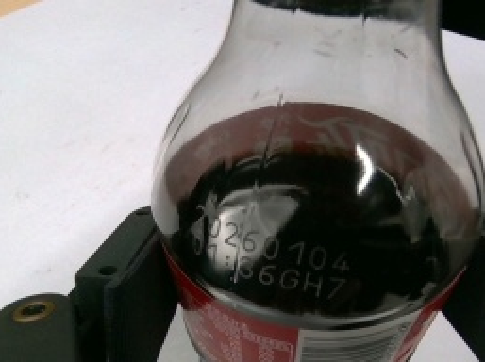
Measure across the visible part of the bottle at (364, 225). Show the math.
Physical span ≈ 6.3 cm
Endpoints: (157, 225), (480, 225)
Span in the image = 480 - 157 = 323 px
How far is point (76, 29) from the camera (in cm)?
38.6
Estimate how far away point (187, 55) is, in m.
0.365
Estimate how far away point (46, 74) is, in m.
0.333
